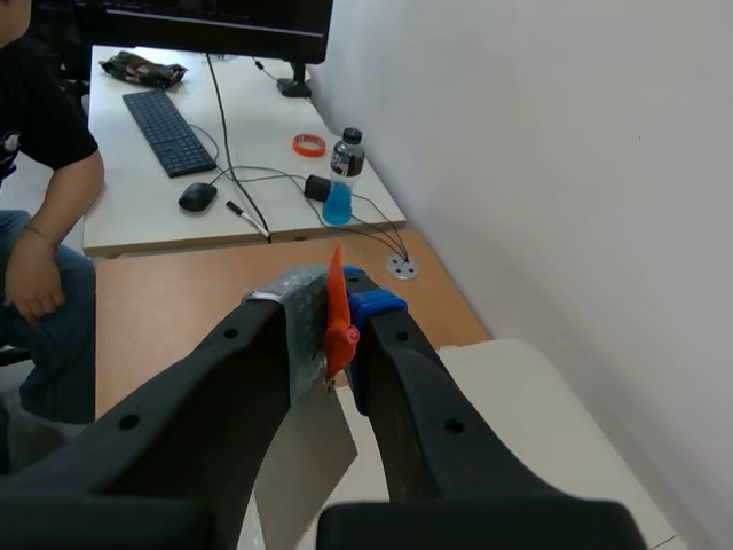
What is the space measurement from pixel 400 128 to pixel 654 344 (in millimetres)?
752

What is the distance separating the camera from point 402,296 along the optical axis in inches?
36.71

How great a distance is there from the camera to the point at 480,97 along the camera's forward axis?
2.759ft

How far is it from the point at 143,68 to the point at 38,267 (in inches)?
30.34

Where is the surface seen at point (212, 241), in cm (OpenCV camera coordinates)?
(-33.4, -6.6, 92.8)

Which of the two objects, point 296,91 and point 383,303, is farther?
point 296,91

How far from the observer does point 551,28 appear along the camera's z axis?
0.683 meters

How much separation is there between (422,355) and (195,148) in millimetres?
1155

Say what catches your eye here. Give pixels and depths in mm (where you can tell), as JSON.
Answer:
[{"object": "white desk", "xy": [150, 211], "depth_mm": 933}, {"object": "orange handle", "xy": [335, 276]}, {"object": "keyboard", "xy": [167, 131], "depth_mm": 1128}, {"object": "dark monitor", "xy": [207, 23], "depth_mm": 1099}, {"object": "orange ring", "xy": [307, 144]}, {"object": "mouse", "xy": [197, 195], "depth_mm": 965}]

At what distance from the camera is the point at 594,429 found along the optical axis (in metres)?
0.533

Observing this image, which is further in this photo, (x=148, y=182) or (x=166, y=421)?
(x=148, y=182)

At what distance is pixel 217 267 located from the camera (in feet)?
2.884

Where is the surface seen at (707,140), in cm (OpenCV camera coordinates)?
(38.9, -15.4, 51.5)

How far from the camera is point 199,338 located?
0.762 metres

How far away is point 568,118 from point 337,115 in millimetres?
898

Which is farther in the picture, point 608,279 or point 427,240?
point 427,240

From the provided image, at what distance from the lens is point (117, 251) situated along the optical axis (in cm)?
86.1

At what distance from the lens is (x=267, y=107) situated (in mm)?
1356
